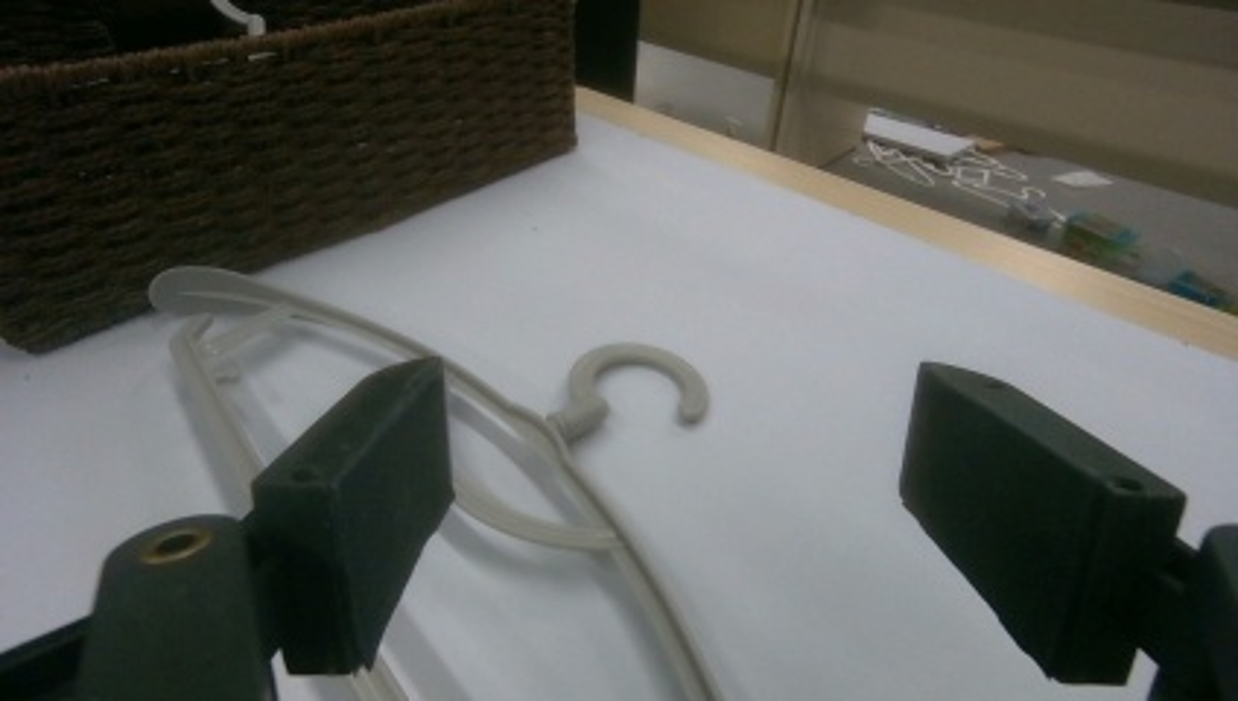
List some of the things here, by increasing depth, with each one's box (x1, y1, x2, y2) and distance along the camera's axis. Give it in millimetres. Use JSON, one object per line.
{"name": "white plastic hanger", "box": [149, 266, 721, 701], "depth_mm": 338}
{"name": "brown wicker basket", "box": [0, 0, 575, 350], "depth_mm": 365}

